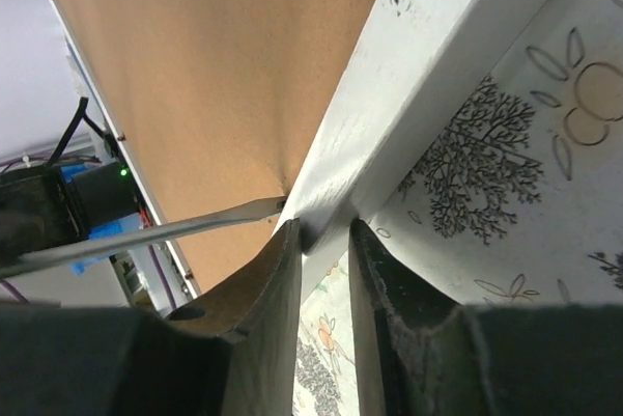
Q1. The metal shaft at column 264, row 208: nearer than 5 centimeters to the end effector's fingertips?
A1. Yes.

